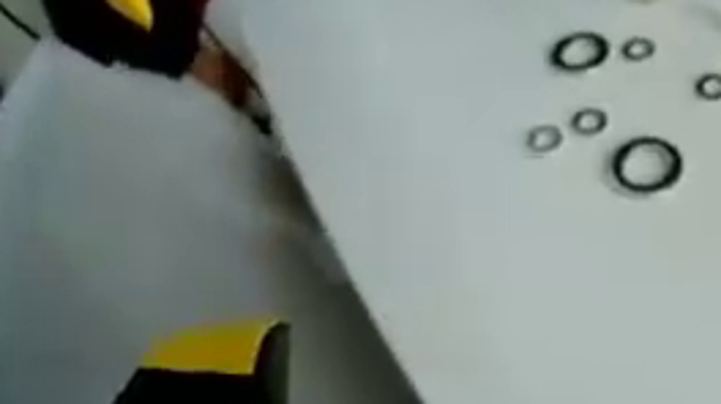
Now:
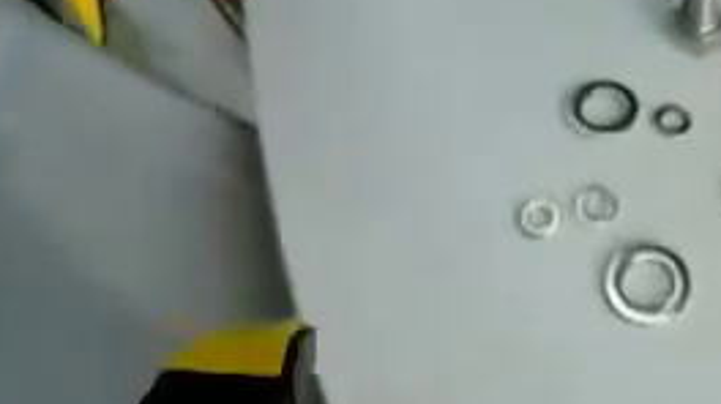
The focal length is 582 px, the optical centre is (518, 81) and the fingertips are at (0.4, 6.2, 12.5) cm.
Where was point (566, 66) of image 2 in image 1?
[542, 31]
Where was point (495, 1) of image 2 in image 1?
out of view
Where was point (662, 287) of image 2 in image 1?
[656, 167]
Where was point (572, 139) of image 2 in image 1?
[557, 79]
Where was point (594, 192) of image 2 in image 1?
[585, 114]
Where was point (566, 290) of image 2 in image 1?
[575, 187]
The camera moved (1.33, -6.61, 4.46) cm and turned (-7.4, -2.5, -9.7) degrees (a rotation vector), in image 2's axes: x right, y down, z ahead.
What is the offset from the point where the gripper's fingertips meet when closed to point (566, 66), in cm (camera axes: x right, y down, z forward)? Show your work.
Match in image 1: (542, 31)
Lens distortion: small
Corrected for the turn = (542, 31) rotated by (7.4, 2.5, 9.7) degrees = (583, -39)
Parallax in y = -39 - 66 = -105 px
Pixels from centre = -39 - 81 = -120 px
Depth = (focal length * move down - pixels from centre * move ahead) / parallax = (582 * (-6.61) - (-120) * 4.46) / (-105) = (-3847.02 - (-535.2)) / (-105) = -3311.82 / (-105) = 31.5 cm
Right of the camera = (x - centre x) * depth / focal length = (566 - 518) * 31.5 / 582 = 2.6 cm
Down from the camera = (y - centre y) * depth / focal length = (66 - 81) * 31.5 / 582 = -0.8 cm
Offset = (right, down, depth) - fingertips = (2.6, -0.8, 31.5) - (0.4, 6.2, 12.5) = (2.2, -7.0, 19.0) cm
Would the fingertips close on that exact spot? no
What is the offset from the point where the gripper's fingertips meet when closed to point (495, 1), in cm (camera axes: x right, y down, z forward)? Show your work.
Match in image 1: out of view, so can't triangulate
Estimated depth ~ 36.0 cm
Right of the camera = (x - centre x) * depth / focal length = (495 - 518) * 36.0 / 582 = -1.4 cm
Down from the camera = (y - centre y) * depth / focal length = (1 - 81) * 36.0 / 582 = -4.9 cm
Offset = (right, down, depth) - fingertips = (-1.4, -4.9, 36.0) - (0.4, 6.2, 12.5) = (-1.8, -11.1, 23.5) cm
Would the fingertips close on that exact spot? no
